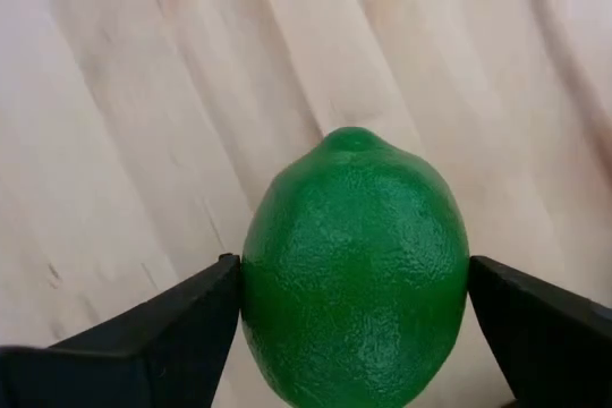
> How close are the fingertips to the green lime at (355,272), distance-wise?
~2.5 cm.
